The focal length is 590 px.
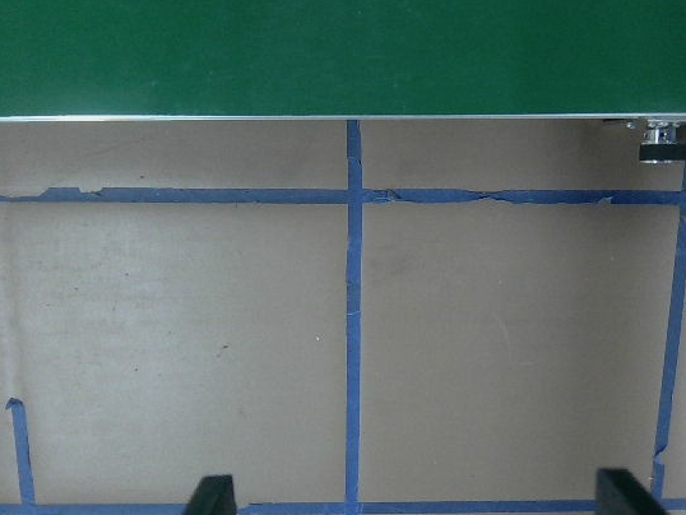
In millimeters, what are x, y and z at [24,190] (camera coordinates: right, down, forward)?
(-219, -46, 416)

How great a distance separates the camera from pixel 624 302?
0.421 meters

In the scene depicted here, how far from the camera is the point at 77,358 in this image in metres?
0.436

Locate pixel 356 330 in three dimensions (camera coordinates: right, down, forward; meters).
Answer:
(0.010, 0.054, 0.429)

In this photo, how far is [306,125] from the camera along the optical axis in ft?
1.330

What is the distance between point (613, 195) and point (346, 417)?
252 mm

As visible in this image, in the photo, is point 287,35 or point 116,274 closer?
point 287,35

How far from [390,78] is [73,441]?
0.350m

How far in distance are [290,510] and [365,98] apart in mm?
314

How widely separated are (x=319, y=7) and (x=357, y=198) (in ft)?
0.430

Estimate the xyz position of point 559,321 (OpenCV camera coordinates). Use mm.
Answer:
(159, 47, 425)

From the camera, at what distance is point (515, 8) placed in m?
0.325

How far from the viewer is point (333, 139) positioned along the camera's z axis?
0.407 metres

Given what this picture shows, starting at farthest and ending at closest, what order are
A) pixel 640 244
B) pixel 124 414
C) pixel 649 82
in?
pixel 124 414 → pixel 640 244 → pixel 649 82

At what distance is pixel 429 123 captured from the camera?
0.403 m

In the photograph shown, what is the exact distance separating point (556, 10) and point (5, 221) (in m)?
0.382

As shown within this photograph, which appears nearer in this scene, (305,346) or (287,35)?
(287,35)

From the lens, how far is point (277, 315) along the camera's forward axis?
428 mm

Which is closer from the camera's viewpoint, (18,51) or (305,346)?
(18,51)

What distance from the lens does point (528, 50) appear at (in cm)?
32.7

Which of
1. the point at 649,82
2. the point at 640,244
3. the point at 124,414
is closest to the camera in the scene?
the point at 649,82

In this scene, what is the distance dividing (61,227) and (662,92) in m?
0.395

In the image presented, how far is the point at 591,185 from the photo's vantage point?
40.8 cm
